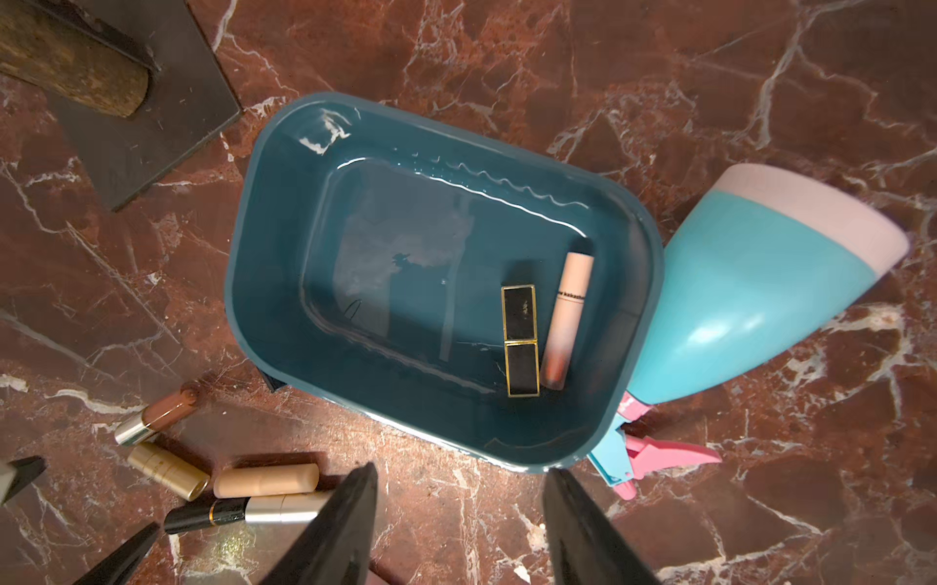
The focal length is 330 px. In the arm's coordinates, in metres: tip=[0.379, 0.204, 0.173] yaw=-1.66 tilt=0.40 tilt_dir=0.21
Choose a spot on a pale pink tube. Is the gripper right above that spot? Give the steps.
Pale pink tube: pixel (577, 271)
Spot straight below the gripper: (485, 347)
Gap right in the image: about 0.063 m
Gap up in the image: about 0.056 m
Image right, in the arm's axes = (cos(yaw), sin(yaw)) = (cos(-1.66), sin(-1.66)) = (-0.089, -0.996)
Image up, in the arm's axes = (-sin(yaw), cos(yaw)) = (0.996, -0.089)
Move = gap right * image right + gap up * image up = 0.063 * (-0.089, -0.996) + 0.056 * (0.996, -0.089) = (0.050, -0.068) m
New position = tip + move = (0.379, 0.204) + (0.050, -0.068) = (0.429, 0.136) m
Distance to move = sqrt(0.050^2 + (-0.068)^2) = 0.084 m
Lined up (within 0.02 m)? 0.084 >= 0.02, so no
